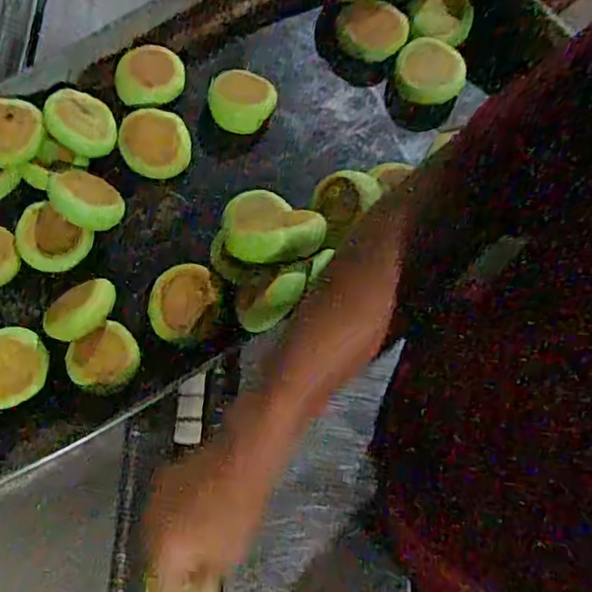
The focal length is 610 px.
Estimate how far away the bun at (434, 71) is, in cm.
71.0
